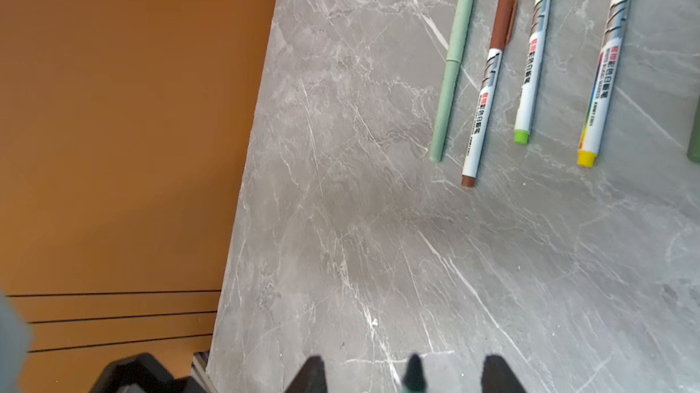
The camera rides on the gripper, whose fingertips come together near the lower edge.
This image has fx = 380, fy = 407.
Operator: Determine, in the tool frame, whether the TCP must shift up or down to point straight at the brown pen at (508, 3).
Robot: Up.
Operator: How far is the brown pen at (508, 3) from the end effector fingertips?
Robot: Around 26.4 cm.
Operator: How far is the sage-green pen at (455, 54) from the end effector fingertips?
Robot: Around 26.6 cm.
